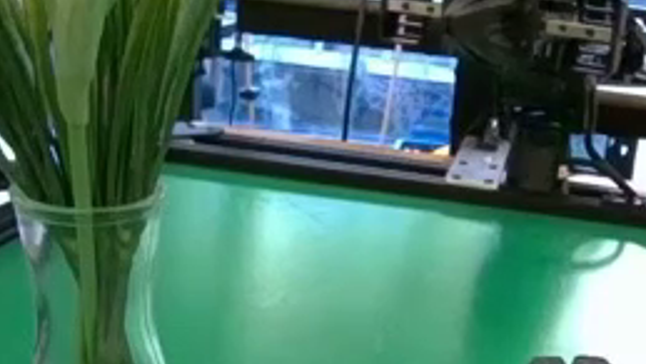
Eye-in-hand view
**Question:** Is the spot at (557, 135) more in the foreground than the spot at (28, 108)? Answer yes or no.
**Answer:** No

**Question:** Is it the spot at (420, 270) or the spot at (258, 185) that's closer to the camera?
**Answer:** The spot at (420, 270)

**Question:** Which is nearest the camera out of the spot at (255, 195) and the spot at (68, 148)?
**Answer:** The spot at (68, 148)

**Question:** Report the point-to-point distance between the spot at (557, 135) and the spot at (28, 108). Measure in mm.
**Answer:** 557 millimetres

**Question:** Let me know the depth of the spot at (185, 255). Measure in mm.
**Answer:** 620 millimetres

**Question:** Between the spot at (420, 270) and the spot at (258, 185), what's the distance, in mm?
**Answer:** 229 millimetres

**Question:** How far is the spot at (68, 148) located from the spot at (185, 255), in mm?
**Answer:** 358 millimetres

